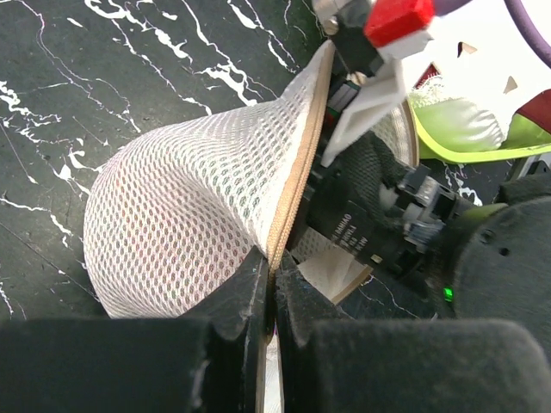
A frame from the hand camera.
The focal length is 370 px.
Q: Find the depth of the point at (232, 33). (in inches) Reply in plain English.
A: In this image, the depth of the point at (232, 33) is roughly 12.4 in.
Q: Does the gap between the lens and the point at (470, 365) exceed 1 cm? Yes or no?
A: yes
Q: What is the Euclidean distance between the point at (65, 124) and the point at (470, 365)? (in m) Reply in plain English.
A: The straight-line distance between the point at (65, 124) and the point at (470, 365) is 0.281 m.
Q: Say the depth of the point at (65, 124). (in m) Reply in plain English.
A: The estimated depth of the point at (65, 124) from the camera is 0.252 m.
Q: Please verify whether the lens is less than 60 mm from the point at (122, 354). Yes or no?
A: yes
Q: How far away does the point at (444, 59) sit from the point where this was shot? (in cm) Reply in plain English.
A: Seen from the camera, the point at (444, 59) lies at a depth of 31.4 cm.
